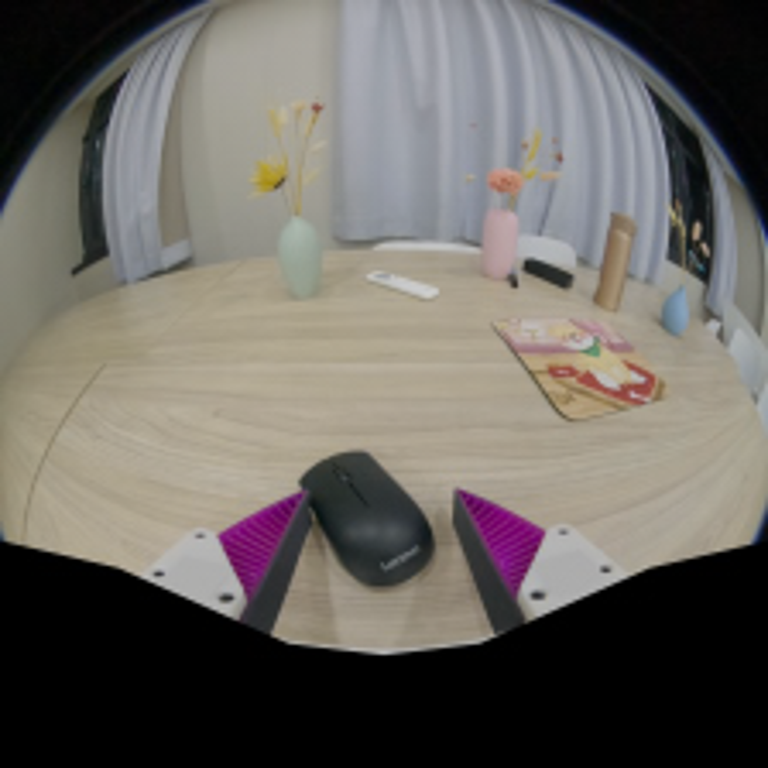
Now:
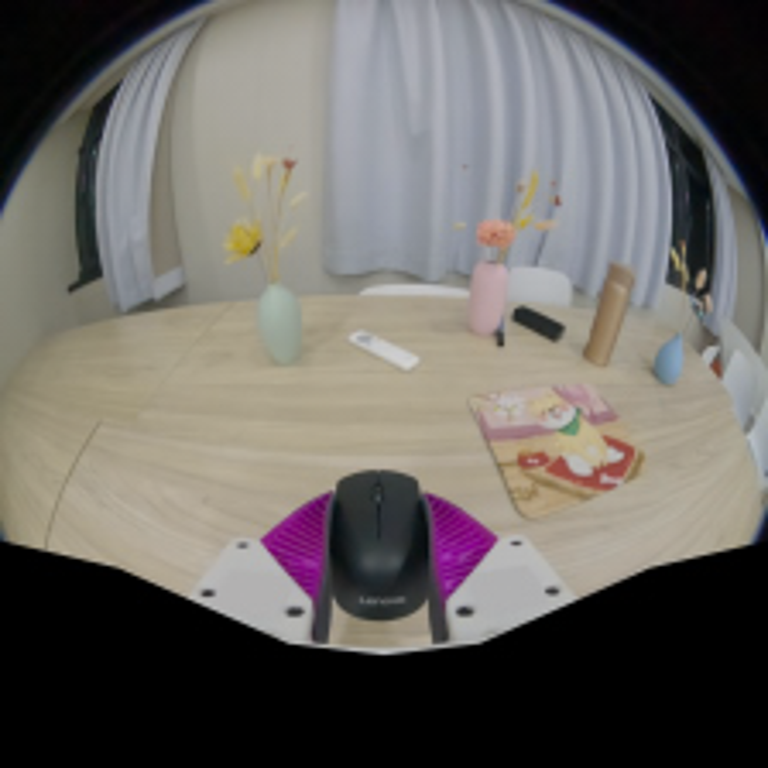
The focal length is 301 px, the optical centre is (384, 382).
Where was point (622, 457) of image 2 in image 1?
[645, 381]
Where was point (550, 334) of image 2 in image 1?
[560, 282]
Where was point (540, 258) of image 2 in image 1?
[543, 229]
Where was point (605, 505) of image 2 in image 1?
[639, 418]
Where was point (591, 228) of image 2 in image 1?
[592, 200]
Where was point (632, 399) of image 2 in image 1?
[645, 339]
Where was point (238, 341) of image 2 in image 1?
[253, 285]
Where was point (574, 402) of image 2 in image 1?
[592, 333]
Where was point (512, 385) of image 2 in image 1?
[531, 315]
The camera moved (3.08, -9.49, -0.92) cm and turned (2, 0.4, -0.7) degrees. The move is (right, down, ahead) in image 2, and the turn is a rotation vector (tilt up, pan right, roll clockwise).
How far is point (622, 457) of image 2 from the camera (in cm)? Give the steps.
Match in image 1: (645, 381)
Lens distortion: too large to triangulate
Depth ≈ 31.6 cm
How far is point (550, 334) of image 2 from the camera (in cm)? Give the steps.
Match in image 1: (560, 282)
Lens distortion: too large to triangulate
Depth ≈ 56.9 cm
